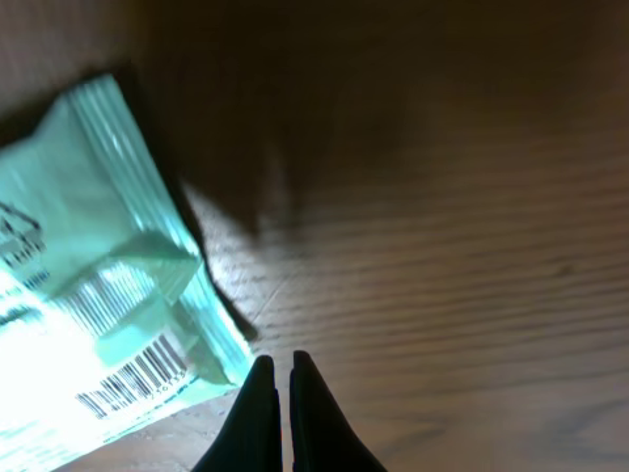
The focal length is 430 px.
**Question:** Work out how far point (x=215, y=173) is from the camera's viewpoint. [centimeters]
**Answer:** 9.9 centimeters

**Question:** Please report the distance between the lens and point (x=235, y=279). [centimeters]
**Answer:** 11.4 centimeters

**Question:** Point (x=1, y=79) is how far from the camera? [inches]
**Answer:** 3.1 inches

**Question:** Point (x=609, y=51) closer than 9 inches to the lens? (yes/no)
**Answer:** Yes

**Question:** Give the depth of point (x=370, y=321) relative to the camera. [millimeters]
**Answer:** 132 millimeters

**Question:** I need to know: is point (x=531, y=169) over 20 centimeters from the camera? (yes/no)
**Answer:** No

